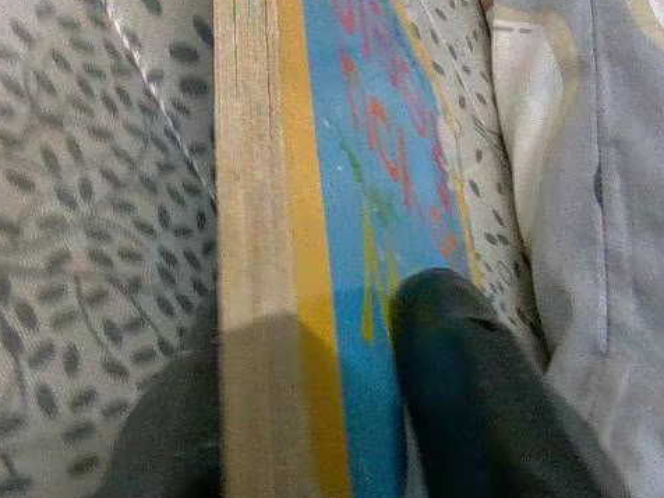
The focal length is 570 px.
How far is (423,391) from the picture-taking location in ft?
0.26

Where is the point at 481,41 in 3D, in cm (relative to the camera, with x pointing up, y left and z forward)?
(10.3, -7.4, 28.9)

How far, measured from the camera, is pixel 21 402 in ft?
0.23

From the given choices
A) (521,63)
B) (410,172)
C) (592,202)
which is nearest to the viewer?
(410,172)

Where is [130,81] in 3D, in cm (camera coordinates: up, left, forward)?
(2.9, 3.5, 9.7)

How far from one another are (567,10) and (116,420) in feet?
0.87

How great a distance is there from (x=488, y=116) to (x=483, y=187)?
1.94 inches

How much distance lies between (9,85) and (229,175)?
36mm

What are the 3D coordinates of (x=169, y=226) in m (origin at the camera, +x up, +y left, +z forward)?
(0.004, 0.027, 0.093)

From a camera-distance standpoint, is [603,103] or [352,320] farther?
[603,103]

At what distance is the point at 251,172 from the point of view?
7.9 cm

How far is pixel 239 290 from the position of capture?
7.0 centimetres

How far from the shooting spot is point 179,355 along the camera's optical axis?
0.235 ft

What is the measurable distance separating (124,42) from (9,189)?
0.04 m

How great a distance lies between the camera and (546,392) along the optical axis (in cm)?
6.9

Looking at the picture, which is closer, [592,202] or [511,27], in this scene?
[592,202]

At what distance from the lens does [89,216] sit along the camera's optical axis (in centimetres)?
8.5

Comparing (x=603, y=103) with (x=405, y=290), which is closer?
(x=405, y=290)

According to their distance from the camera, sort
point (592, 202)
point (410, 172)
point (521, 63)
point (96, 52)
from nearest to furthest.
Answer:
1. point (96, 52)
2. point (410, 172)
3. point (592, 202)
4. point (521, 63)

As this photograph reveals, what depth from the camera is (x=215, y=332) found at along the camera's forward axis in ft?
0.23

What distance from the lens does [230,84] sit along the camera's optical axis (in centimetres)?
8.7

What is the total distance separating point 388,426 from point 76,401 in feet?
0.14

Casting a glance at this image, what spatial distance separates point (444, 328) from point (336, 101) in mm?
49
